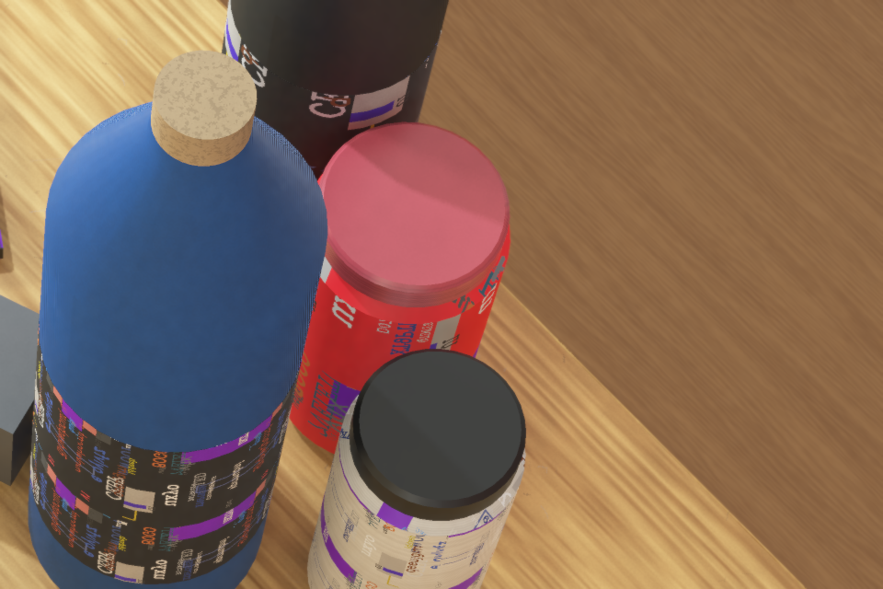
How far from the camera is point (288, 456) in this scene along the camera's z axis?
1262mm

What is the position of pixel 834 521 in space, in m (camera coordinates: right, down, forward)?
(0.272, 0.157, 2.308)

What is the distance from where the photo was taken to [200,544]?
1164 mm

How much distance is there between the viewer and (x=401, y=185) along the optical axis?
115.7 centimetres

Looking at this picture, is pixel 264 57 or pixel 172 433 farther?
pixel 264 57

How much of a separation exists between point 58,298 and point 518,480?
18.8cm

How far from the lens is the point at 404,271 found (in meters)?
1.142

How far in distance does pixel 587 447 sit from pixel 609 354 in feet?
3.494

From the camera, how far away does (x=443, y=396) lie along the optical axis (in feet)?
3.702

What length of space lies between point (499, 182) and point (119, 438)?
171mm

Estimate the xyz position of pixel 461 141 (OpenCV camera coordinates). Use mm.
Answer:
(7, -54, 1168)

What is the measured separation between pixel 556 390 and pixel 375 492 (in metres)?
0.184

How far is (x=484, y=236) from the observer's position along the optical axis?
3.779ft

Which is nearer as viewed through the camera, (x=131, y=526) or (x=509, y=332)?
(x=131, y=526)

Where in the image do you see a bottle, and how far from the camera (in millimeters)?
[170,336], 1016 millimeters

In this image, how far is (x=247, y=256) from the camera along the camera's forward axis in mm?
1006

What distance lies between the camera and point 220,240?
0.998 meters

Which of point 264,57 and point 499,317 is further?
point 499,317
